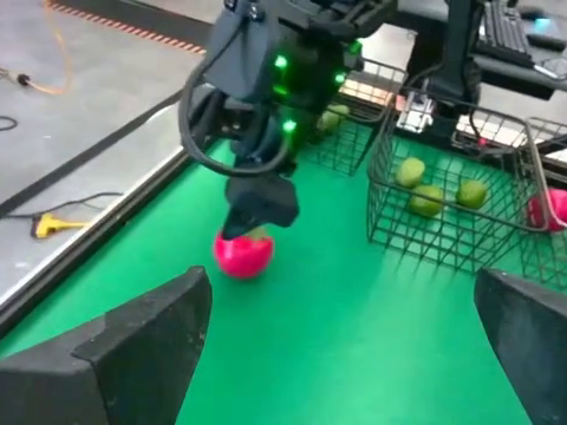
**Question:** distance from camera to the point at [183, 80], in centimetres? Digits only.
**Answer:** 266.8

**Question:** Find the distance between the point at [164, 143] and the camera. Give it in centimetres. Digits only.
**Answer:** 213.9

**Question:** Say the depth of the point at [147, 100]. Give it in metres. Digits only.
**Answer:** 2.437

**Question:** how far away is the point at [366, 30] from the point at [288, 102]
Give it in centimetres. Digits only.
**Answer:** 8.2

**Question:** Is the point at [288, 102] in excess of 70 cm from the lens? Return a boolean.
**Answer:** false

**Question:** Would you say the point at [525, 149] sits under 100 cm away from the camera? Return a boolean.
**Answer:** true

